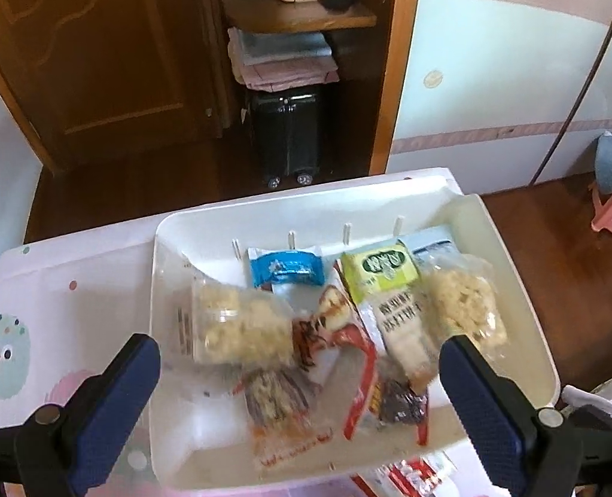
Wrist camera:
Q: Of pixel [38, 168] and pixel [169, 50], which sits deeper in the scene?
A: Pixel [38, 168] is further.
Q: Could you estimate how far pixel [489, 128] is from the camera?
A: Roughly 38.3 in.
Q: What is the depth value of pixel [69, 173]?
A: 53.5 in from the camera.
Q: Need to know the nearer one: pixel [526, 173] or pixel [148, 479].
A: The closer one is pixel [148, 479].
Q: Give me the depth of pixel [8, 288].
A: It's roughly 14.9 in from the lens.
